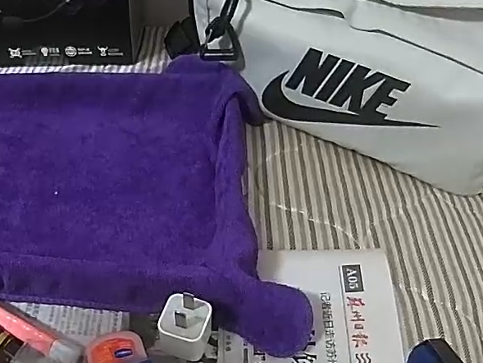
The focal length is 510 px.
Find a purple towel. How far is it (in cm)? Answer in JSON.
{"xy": [50, 177], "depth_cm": 38.7}
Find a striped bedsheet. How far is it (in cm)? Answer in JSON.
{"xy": [467, 228], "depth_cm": 35.3}
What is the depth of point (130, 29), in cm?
48.2
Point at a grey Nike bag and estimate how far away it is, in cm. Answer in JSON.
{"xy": [412, 39], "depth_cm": 32.7}
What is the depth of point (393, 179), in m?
0.392
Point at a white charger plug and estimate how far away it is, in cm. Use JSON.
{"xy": [185, 324], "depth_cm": 27.0}
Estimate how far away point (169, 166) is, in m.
0.395
